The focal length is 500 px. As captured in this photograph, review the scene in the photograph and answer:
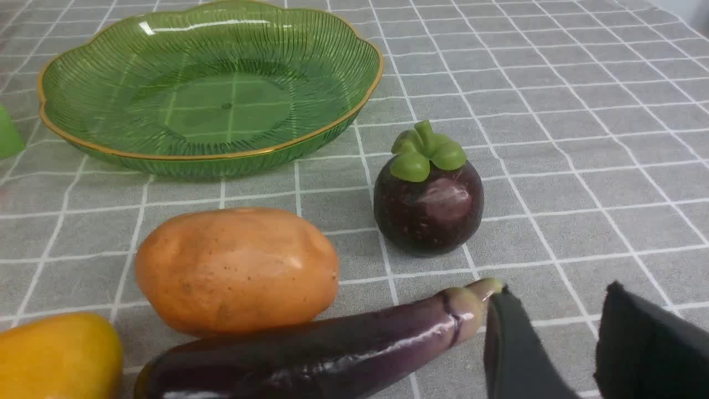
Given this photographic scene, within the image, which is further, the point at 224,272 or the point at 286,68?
the point at 286,68

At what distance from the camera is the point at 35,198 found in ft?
1.062

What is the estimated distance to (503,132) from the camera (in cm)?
38.5

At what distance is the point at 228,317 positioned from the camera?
0.665 ft

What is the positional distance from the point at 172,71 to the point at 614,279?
0.377 m

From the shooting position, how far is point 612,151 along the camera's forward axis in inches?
14.47

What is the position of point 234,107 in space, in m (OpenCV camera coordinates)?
(-0.106, -0.082, 0.405)

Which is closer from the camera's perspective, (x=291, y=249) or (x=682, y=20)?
(x=291, y=249)

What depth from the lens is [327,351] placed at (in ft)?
0.612

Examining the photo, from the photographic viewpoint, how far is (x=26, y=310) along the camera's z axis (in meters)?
0.259

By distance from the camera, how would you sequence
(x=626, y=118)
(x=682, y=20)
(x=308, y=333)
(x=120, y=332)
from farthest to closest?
(x=682, y=20), (x=626, y=118), (x=120, y=332), (x=308, y=333)

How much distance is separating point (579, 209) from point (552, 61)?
0.207m

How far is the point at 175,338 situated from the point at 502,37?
16.52 inches

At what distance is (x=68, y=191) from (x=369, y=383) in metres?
0.251

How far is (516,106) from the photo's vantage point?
0.412 meters

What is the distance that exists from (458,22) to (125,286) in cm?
42.2

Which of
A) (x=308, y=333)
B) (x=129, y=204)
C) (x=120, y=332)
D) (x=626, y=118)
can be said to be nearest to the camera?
(x=308, y=333)

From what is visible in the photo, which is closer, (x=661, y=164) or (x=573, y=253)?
(x=573, y=253)

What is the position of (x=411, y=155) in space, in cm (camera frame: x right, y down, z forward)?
(2.3, -2.7, 25.2)

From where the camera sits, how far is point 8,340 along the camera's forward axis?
188mm

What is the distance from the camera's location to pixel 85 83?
0.381m

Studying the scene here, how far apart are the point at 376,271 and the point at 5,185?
0.254 m

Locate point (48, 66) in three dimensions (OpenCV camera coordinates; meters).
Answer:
(-0.223, -0.100, 0.354)
